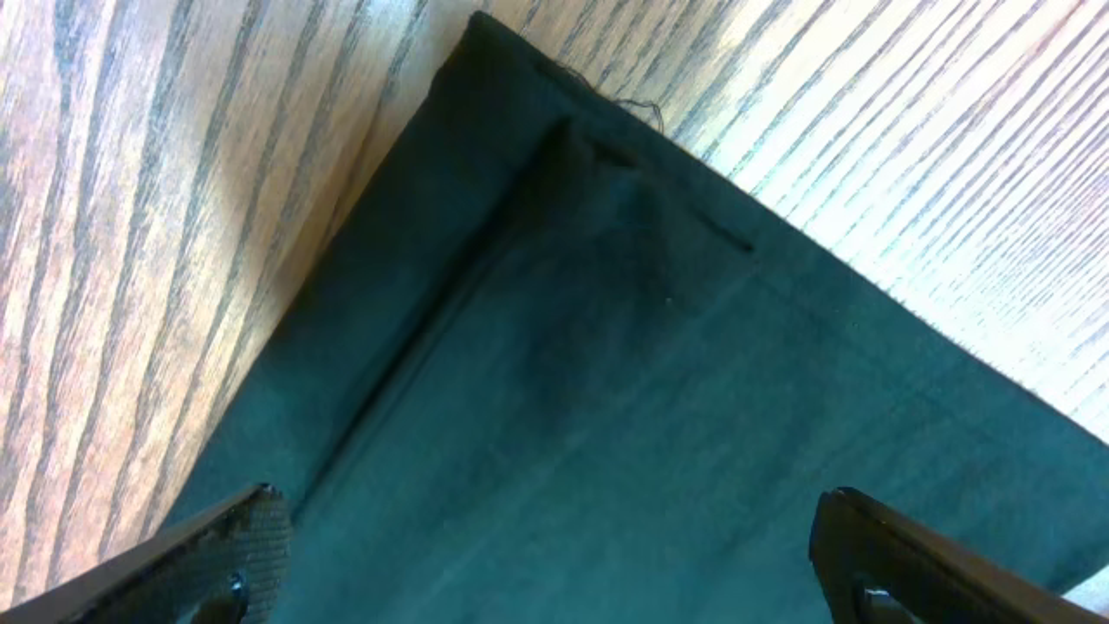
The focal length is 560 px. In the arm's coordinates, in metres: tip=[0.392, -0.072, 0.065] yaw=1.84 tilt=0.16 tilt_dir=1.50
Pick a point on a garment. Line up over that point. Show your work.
Garment: pixel (579, 375)
Spot straight below the gripper: (513, 319)
Gap right in the image ≈ 0.019 m
Gap up in the image ≈ -0.020 m
Image right, in the arm's axes = (cos(yaw), sin(yaw)) = (cos(1.84), sin(1.84)) = (-0.266, 0.964)
Image up, in the arm's axes = (-sin(yaw), cos(yaw)) = (-0.964, -0.266)
Move = gap right × image right + gap up × image up = 0.019 × (-0.266, 0.964) + (-0.020) × (-0.964, -0.266) = (0.014, 0.024) m
New position = tip + move = (0.392, -0.072) + (0.014, 0.024) = (0.406, -0.048) m
Length of the move = √(0.014² + 0.024²) = 0.028 m
Lined up already (within 0.02 m)? 0.028 ≥ 0.02, so no
